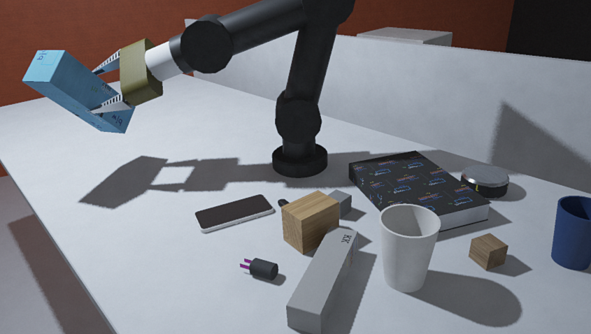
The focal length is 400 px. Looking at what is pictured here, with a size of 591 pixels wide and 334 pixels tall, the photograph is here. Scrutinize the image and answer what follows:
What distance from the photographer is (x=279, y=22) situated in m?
0.748

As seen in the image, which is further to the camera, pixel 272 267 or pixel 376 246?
pixel 376 246

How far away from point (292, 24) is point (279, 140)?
14.57 inches

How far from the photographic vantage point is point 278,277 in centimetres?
60.4

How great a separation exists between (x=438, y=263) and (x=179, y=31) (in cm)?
257.6

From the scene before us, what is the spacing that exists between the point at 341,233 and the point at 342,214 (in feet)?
0.336

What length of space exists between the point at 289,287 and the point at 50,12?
2574mm

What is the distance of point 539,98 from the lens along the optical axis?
0.886 m

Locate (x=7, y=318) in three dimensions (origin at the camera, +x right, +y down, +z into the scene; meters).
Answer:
(-1.103, 0.583, 1.540)

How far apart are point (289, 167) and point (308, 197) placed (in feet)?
0.659

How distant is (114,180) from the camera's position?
91.0 cm

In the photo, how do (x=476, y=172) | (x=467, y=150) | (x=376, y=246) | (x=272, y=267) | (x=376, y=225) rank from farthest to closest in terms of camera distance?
(x=467, y=150) > (x=476, y=172) > (x=376, y=225) > (x=376, y=246) > (x=272, y=267)

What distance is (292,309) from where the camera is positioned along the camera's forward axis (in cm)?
50.2

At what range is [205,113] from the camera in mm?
1297

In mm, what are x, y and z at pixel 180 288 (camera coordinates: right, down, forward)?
(-170, 179, 593)

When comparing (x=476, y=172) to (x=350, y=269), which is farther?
(x=476, y=172)

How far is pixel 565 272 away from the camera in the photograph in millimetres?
582

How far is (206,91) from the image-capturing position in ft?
5.020

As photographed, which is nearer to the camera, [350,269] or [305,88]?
[350,269]

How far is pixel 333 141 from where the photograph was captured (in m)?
1.044

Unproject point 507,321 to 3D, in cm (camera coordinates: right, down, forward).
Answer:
(26.8, 19.6, 51.0)

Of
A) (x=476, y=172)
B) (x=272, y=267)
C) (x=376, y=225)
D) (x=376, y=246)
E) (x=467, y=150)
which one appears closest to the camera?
(x=272, y=267)

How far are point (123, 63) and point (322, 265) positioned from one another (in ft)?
1.855
